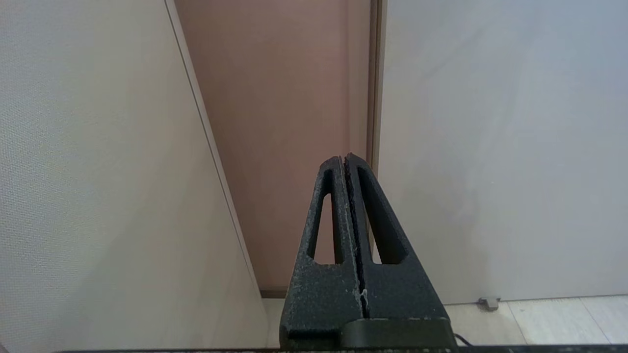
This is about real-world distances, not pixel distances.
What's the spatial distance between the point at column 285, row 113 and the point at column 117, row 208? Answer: Close to 37.6 cm.
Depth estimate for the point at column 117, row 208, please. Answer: It's roughly 29.0 cm from the lens.
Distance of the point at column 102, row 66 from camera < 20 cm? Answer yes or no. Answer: no
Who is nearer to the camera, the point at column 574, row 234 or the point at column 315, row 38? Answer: Closer: the point at column 315, row 38
